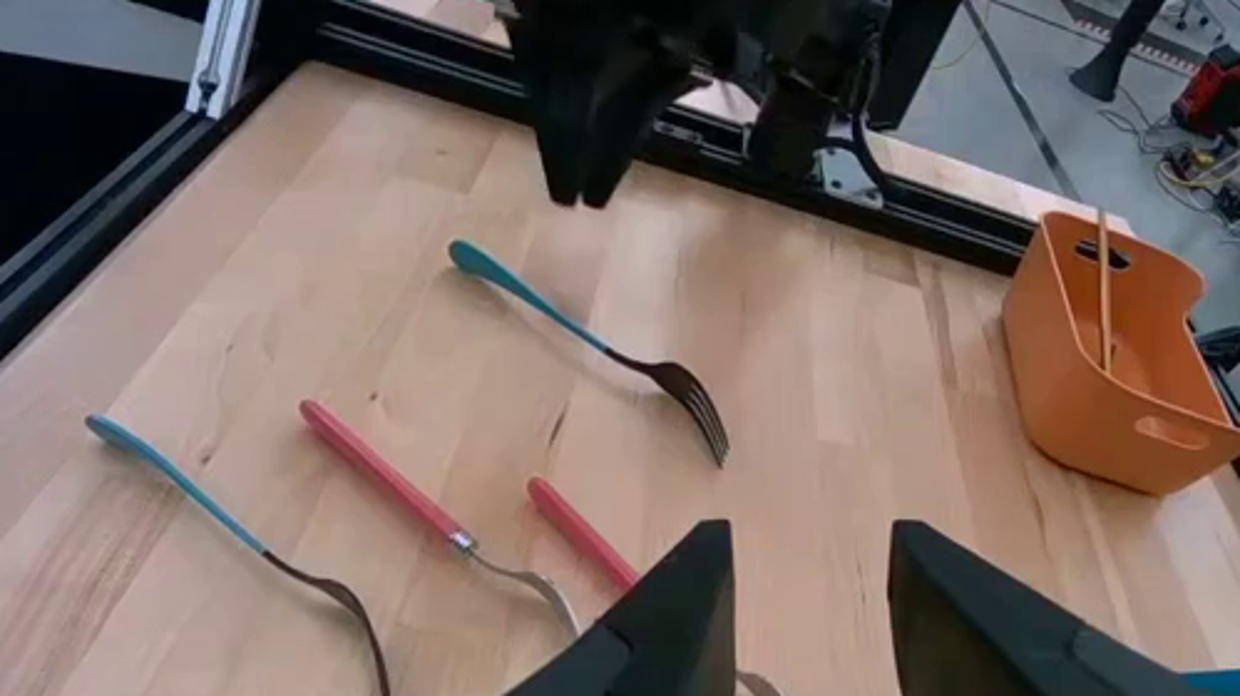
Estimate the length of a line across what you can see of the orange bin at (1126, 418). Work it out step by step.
Real size ≈ 21.5 cm
Edge pixels: (1041, 216), (1182, 485)
Size in the image = √((1182 - 1041)² + (485 - 216)²) = 304 px
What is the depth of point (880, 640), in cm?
38.8
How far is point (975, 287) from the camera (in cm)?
64.8
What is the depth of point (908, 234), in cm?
65.3
